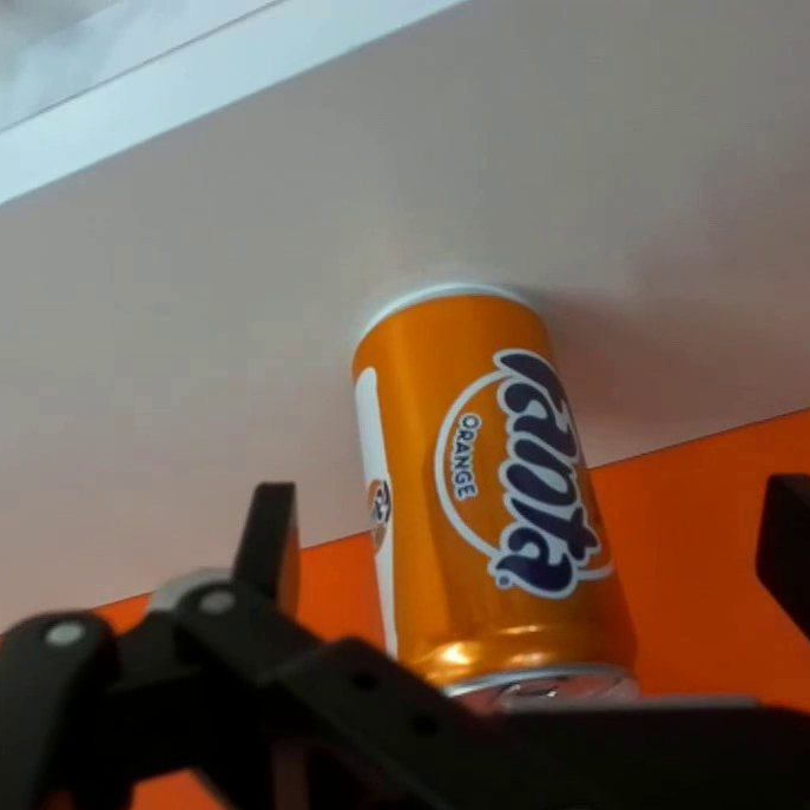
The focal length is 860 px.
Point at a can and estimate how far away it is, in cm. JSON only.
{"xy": [478, 472], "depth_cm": 18.9}
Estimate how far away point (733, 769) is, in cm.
8.3
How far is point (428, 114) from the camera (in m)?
0.179
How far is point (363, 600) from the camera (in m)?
0.328
